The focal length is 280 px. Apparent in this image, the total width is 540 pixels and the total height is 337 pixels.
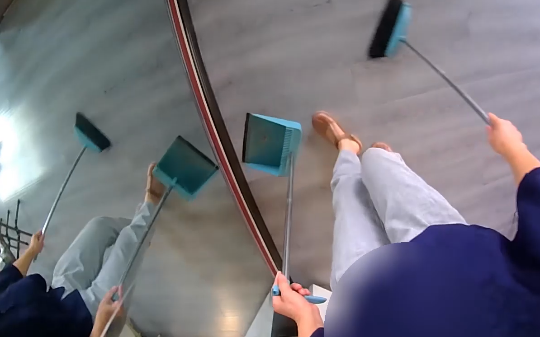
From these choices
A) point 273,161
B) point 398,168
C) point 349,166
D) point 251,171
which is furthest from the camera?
point 251,171

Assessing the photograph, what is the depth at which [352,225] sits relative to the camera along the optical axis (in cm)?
68.3

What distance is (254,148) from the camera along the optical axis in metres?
1.139

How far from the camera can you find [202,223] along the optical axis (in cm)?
150.0

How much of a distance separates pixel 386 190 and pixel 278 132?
550mm

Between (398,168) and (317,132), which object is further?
(317,132)

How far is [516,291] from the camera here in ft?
0.519

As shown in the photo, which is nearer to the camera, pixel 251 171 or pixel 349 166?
pixel 349 166

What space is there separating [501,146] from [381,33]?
739mm

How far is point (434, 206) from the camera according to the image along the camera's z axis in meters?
0.500

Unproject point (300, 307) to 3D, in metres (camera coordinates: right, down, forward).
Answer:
(0.052, 0.282, 0.511)

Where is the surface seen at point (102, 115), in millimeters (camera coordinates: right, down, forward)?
(-919, -263, 1283)

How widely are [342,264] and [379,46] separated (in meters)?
0.856

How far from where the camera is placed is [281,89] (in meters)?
1.158

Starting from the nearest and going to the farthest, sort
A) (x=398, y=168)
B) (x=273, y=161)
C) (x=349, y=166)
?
(x=398, y=168), (x=349, y=166), (x=273, y=161)

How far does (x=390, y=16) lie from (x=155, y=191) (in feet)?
4.364

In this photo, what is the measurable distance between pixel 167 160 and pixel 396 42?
1097mm

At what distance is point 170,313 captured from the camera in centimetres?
185.9

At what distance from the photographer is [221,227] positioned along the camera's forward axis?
1545 mm

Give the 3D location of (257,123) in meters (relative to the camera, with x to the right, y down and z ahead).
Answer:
(-0.051, -0.174, 1.088)

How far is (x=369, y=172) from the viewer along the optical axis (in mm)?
683

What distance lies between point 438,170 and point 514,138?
2.678 ft
